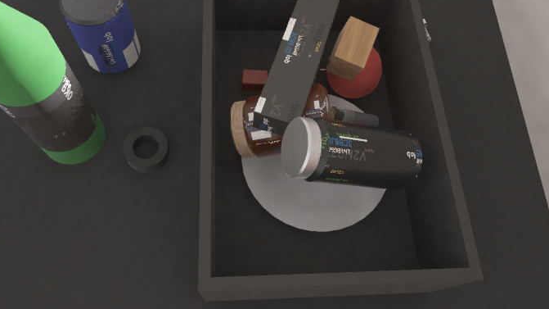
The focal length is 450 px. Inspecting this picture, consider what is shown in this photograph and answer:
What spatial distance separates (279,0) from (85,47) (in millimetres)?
255

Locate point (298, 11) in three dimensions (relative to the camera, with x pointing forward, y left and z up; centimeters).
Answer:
(52.1, -2.8, 16.8)

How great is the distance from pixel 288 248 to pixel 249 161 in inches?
4.47

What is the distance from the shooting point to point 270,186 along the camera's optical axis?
547 millimetres

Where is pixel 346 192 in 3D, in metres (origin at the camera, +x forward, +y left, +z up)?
(0.558, -0.089, -0.047)

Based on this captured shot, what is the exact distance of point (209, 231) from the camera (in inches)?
16.25

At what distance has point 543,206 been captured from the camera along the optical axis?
0.583 meters

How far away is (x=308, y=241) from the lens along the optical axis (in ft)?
1.758

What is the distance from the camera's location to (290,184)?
0.556 m

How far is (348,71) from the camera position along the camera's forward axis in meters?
0.521

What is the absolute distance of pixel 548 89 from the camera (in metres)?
0.746

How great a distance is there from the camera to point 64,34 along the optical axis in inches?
24.34

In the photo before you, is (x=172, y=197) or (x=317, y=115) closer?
(x=317, y=115)

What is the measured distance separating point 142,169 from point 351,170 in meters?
0.259

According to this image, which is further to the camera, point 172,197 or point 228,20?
point 228,20

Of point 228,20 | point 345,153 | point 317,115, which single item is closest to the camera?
point 345,153

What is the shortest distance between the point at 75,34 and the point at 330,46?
13.43 inches
